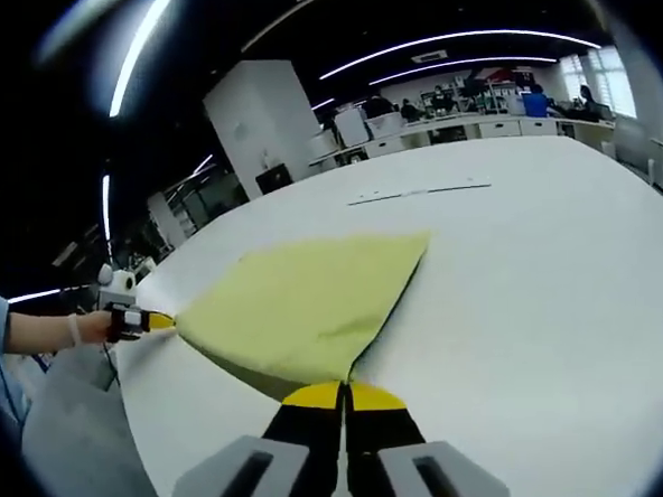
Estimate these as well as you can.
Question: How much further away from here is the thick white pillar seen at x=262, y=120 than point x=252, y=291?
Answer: 214.1 cm

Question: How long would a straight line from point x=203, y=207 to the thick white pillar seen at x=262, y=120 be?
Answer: 365.2 cm

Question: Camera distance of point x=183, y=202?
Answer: 509.0 cm

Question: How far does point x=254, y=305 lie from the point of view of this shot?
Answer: 27.6 cm

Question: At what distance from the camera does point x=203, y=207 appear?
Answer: 520.8 cm

